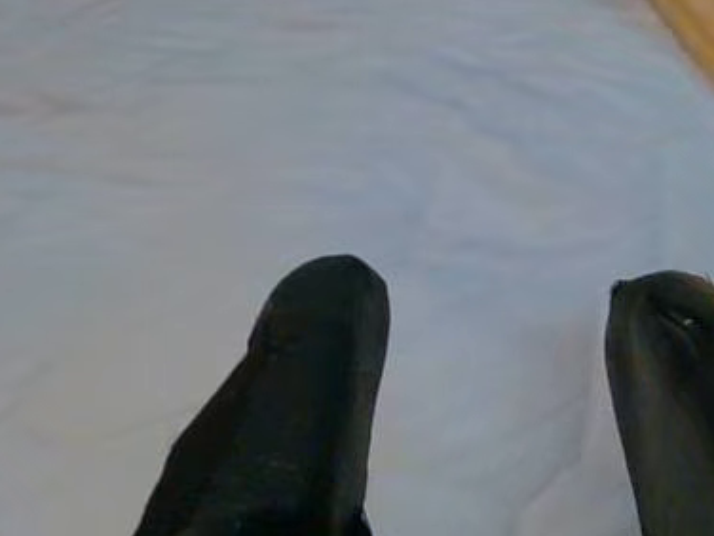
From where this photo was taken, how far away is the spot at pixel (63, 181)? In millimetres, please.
Depth: 486 mm.
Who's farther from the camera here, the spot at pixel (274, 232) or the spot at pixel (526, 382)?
The spot at pixel (274, 232), by depth.
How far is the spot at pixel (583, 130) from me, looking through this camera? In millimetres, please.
Maybe 438 mm.
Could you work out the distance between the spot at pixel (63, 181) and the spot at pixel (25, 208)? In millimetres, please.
Looks like 27 mm.
